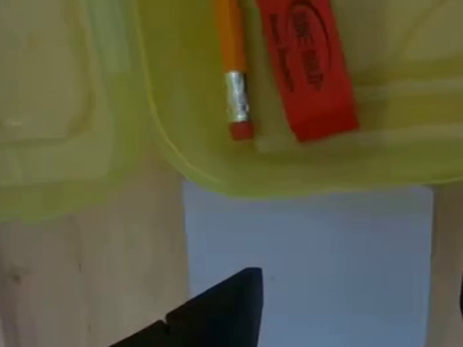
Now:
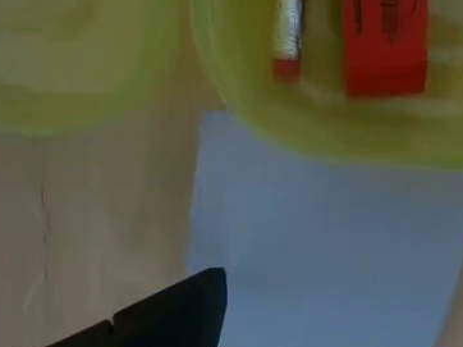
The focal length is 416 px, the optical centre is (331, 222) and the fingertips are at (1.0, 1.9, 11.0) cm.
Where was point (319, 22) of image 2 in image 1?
[265, 91]
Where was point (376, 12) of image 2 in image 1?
[301, 71]
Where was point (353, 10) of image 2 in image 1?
[283, 74]
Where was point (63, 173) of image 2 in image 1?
[91, 245]
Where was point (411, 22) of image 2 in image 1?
[331, 73]
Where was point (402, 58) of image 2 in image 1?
[331, 102]
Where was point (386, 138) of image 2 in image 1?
[334, 171]
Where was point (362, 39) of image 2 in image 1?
[295, 94]
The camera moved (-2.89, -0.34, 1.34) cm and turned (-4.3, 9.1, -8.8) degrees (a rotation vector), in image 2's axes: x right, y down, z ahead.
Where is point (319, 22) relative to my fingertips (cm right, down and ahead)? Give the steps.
In image 1: (265, 91)
Lens distortion: small
With the camera's turn undone = (265, 91) rotated by (4.3, -9.1, 8.8) degrees = (217, 36)
Shift in x = 217 - 319 = -102 px
Pixels from centre = 217 - 331 = -114 px
Depth = (focal length * move right - pixels from centre * move ahead) / shift = (416 * (-2.89) - (-114) * 1.34) / (-102) = (-1202.24 - (-152.76)) / (-102) = -1049.48 / (-102) = 10.3 cm
Right of the camera = (x - centre x) * depth / focal length = (319 - 331) * 10.3 / 416 = -0.3 cm
Down from the camera = (y - centre y) * depth / focal length = (22 - 222) * 10.3 / 416 = -5.0 cm
From the fingertips = (right, down, depth) - fingertips = (-0.3, -5.0, 10.3) - (1.0, 1.9, 11.0) = (-1.3, -6.9, -0.7) cm
Is that point where the fingertips would close? no
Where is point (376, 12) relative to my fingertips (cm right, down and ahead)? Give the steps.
In image 1: (301, 71)
Lens distortion: small
With the camera's turn undone = (301, 71) rotated by (4.3, -9.1, 8.8) degrees = (259, 23)
Shift in x = 259 - 376 = -117 px
Pixels from centre = 259 - 331 = -72 px
Depth = (focal length * move right - pixels from centre * move ahead) / shift = (416 * (-2.89) - (-72) * 1.34) / (-117) = (-1202.24 - (-96.48)) / (-117) = -1105.76 / (-117) = 9.5 cm
Right of the camera = (x - centre x) * depth / focal length = (376 - 331) * 9.5 / 416 = 1.0 cm
Down from the camera = (y - centre y) * depth / focal length = (12 - 222) * 9.5 / 416 = -4.8 cm
From the fingertips = (right, down, depth) - fingertips = (1.0, -4.8, 9.5) - (1.0, 1.9, 11.0) = (0.0, -6.7, -1.5) cm
Is that point where the fingertips would close? no
